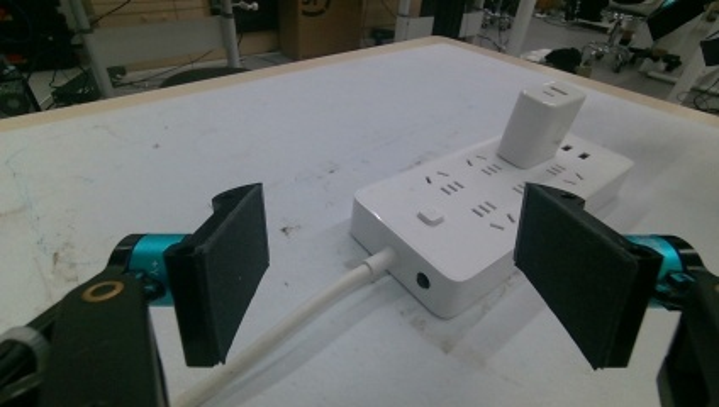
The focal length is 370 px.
1. How big is the plug at (x=550, y=102) along its longest side in cm? Round it.
About 6 cm
